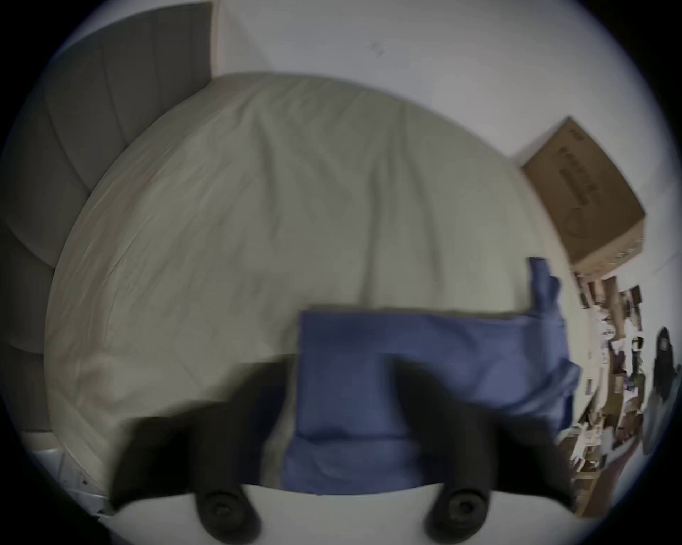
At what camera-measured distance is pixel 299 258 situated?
0.575 feet

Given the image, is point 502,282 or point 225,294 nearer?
point 225,294

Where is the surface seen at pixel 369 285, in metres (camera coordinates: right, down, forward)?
(0.025, 0.011, 0.180)

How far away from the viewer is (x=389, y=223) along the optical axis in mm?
208

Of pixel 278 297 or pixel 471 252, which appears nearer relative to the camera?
pixel 278 297

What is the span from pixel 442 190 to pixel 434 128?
21.9 cm

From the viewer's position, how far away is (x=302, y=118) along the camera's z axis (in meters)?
0.25

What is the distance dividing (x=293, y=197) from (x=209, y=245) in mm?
97

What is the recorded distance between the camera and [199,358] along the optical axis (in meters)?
0.13

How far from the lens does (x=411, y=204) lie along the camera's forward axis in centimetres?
22.6

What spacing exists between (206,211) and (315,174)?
126 mm

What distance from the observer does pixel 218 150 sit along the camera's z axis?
0.660 feet

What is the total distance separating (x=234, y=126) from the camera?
0.727 ft

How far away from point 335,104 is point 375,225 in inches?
10.93

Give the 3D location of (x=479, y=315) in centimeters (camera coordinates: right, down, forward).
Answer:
(16.0, 4.9, 19.6)

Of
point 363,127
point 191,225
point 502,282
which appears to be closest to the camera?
point 191,225

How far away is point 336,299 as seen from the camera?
0.17 m

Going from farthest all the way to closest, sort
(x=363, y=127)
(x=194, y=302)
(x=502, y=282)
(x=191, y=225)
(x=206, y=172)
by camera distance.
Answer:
1. (x=363, y=127)
2. (x=502, y=282)
3. (x=206, y=172)
4. (x=191, y=225)
5. (x=194, y=302)

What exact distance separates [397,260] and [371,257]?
0.03m

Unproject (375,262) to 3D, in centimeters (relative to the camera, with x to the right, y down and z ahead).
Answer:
(3.2, -1.1, 18.9)

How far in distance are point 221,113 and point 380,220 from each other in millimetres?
326

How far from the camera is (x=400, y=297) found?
182mm

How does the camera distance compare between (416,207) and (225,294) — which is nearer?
(225,294)
